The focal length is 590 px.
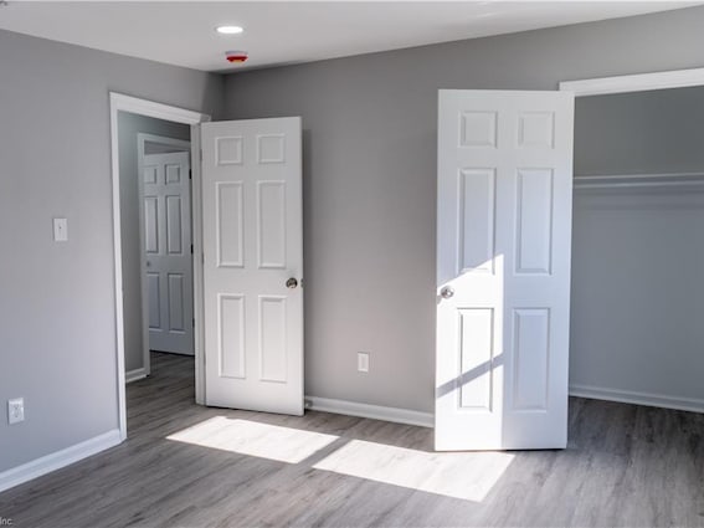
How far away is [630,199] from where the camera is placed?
4268 millimetres

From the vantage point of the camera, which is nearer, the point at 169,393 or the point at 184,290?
the point at 169,393

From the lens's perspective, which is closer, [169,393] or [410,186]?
[410,186]

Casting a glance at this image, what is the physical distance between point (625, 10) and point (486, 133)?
0.94 m

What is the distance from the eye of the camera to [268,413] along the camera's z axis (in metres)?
4.23

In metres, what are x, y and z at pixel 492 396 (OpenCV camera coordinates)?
(0.82, 0.78, 3.42)

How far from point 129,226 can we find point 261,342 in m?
1.81

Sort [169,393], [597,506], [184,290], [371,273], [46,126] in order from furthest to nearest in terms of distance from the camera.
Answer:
[184,290], [169,393], [371,273], [46,126], [597,506]

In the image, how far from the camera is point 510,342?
3.40 meters

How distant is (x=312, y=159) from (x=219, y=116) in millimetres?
895

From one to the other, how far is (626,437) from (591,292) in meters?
1.20

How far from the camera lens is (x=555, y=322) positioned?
3.39 meters

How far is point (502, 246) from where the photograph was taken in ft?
11.0

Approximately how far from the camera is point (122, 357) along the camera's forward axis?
149 inches

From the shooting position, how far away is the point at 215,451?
3525 millimetres

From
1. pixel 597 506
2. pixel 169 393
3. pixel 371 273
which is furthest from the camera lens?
pixel 169 393

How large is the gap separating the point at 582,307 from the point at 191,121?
10.6 feet

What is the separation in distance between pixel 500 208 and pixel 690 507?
175 centimetres

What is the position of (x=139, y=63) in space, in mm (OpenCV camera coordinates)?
(-1368, -1289, 3835)

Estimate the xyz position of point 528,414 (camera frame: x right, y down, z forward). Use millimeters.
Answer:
(1033, 880, 3421)

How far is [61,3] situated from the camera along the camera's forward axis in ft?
9.13

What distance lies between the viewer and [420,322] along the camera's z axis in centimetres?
388
